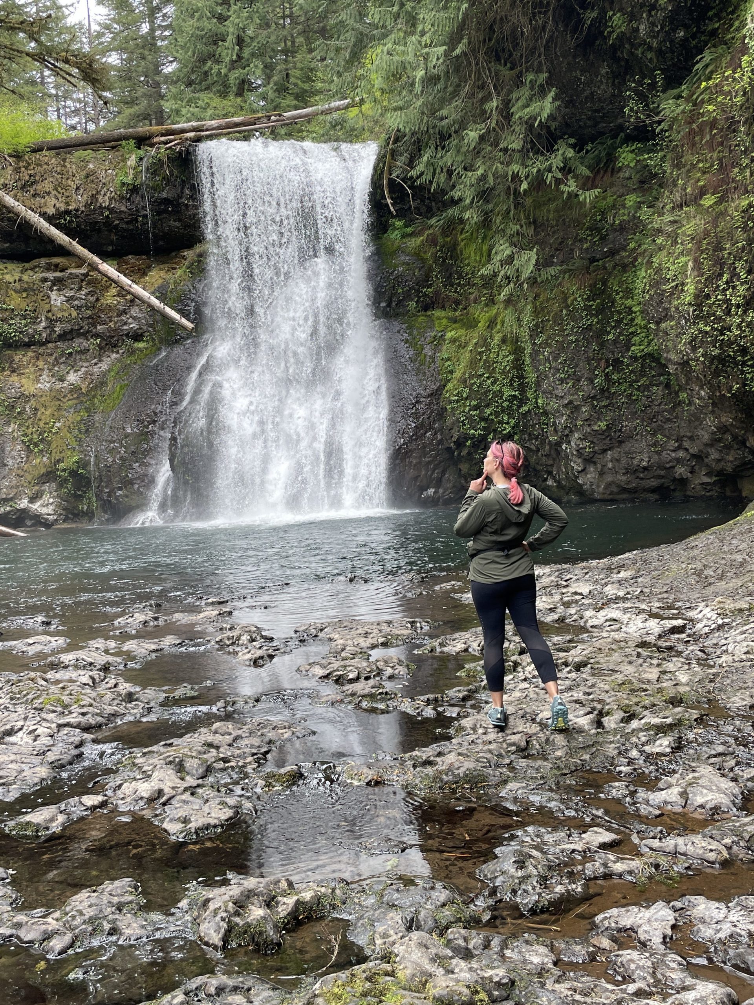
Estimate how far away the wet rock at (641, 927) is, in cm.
285.5
